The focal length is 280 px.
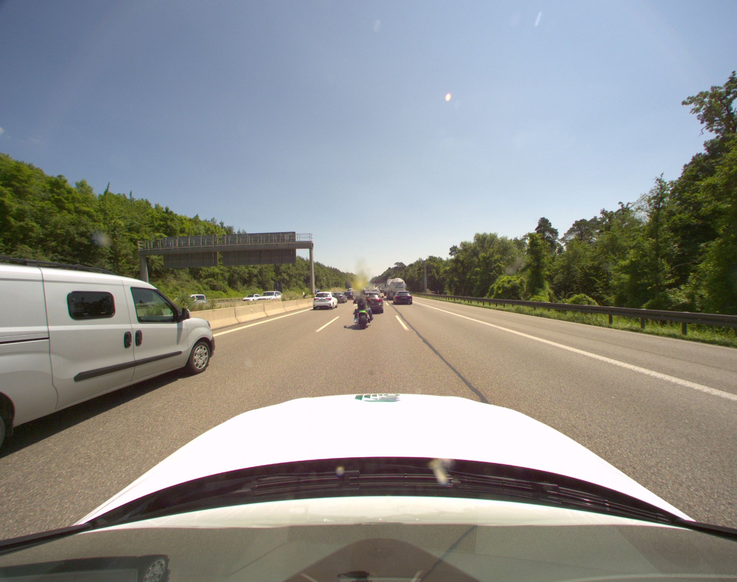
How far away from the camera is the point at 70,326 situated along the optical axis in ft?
10.0

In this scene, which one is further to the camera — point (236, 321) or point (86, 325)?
point (236, 321)

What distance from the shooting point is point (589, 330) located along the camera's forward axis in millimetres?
9615

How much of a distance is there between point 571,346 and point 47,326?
960cm

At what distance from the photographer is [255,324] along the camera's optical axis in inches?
516

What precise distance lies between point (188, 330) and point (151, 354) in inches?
35.1

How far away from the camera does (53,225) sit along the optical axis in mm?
30676

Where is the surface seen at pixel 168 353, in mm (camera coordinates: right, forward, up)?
(-3312, 4459, -1024)

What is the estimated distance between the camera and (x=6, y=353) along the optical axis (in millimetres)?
2518

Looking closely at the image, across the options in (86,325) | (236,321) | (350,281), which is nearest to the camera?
(86,325)

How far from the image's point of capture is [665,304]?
1877 centimetres

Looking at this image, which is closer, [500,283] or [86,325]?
[86,325]

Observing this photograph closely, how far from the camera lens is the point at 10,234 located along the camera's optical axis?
27.3 m

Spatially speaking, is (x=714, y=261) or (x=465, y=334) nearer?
(x=465, y=334)

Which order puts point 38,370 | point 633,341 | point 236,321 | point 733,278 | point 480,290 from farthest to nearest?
point 480,290
point 733,278
point 236,321
point 633,341
point 38,370

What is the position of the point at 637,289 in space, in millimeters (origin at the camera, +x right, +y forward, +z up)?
(21377, 22325, 19)

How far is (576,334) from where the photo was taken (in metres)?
8.90

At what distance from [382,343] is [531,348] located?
3.84 metres

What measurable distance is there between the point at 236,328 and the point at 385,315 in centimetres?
865

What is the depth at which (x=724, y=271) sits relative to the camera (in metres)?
15.0

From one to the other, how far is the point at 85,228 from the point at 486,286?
56854 millimetres

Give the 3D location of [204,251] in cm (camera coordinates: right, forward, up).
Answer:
(-2091, 3402, 459)

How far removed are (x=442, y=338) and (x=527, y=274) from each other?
122 ft
